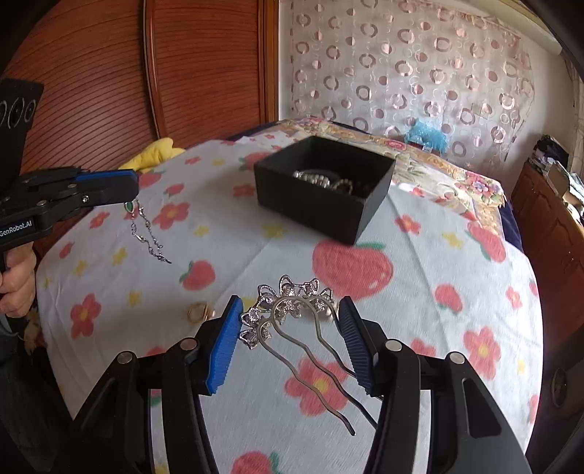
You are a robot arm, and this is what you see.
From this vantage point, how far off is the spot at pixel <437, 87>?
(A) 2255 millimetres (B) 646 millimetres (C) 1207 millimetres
C
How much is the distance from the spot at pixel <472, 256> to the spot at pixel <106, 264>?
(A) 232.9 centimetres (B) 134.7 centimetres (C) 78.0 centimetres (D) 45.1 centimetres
D
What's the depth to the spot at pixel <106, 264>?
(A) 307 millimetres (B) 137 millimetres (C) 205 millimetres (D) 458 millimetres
C
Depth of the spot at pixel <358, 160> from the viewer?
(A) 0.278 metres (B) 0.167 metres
A
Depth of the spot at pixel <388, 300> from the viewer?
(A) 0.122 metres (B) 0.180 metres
B
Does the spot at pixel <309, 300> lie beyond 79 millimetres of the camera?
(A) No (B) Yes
B
